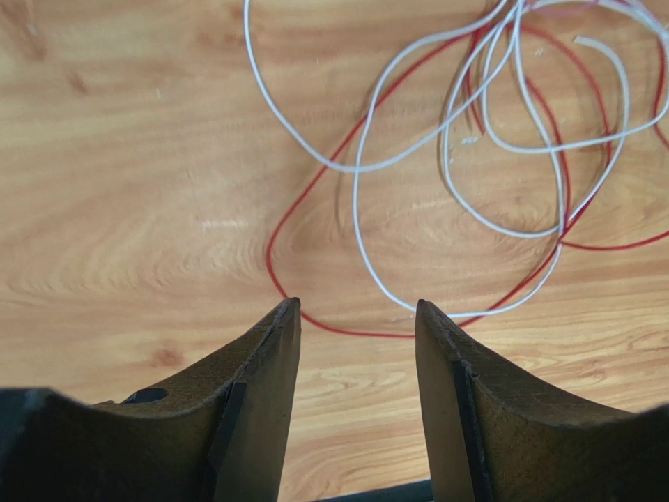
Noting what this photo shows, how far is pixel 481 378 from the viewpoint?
0.082 m

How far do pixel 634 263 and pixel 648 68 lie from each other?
0.354ft

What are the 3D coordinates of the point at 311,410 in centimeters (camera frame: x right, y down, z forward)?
(-1.4, 9.4, 26.8)

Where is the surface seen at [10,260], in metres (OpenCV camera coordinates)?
(-0.160, 0.005, 0.230)

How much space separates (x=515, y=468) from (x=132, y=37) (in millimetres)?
225

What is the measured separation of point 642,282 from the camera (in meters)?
0.261

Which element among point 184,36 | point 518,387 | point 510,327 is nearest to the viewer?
point 518,387

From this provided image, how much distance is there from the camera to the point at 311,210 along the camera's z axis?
234 mm

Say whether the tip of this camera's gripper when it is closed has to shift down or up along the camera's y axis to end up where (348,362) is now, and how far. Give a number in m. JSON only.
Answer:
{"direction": "down", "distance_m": 0.044}

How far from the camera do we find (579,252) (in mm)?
252

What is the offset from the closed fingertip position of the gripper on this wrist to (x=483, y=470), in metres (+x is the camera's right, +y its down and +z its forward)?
(0.014, 0.012, -0.084)

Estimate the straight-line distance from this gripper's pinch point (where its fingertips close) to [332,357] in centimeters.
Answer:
11.8

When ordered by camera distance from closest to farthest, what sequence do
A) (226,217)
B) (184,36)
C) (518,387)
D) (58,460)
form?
1. (58,460)
2. (518,387)
3. (184,36)
4. (226,217)

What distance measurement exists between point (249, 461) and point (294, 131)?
0.165 metres

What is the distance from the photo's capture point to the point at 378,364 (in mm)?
263

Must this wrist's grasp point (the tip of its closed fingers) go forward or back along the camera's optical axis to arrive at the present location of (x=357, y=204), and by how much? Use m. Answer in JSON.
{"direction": "forward", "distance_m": 0.086}

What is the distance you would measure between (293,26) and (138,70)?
7.3 centimetres

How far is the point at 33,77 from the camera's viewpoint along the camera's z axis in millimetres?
208

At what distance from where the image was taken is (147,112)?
21.5cm

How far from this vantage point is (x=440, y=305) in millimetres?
255

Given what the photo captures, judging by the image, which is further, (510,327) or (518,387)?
(510,327)

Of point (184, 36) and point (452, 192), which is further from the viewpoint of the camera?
point (452, 192)

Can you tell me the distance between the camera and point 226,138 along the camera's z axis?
22.1 centimetres

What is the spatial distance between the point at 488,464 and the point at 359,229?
0.181 m

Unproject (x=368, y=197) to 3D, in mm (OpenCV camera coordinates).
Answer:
(18, -28, 235)

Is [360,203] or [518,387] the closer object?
[518,387]

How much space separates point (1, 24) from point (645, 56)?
304 mm
